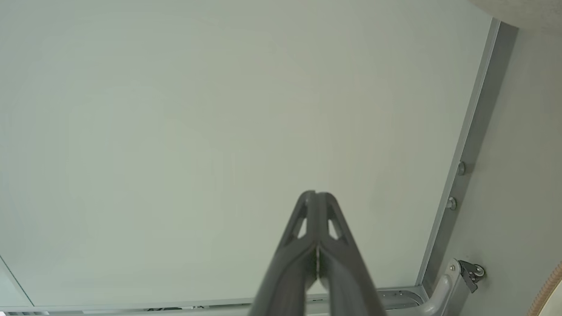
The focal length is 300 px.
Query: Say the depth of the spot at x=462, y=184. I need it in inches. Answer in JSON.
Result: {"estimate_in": 29.6}
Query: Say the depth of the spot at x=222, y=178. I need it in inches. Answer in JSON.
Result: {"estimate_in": 27.1}
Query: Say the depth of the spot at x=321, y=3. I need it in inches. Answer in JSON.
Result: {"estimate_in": 21.1}
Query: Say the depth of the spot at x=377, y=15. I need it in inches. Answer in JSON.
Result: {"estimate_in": 21.3}
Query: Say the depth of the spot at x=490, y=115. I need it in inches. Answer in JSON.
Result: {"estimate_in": 25.4}
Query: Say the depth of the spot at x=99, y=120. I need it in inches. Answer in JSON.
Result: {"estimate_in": 24.3}
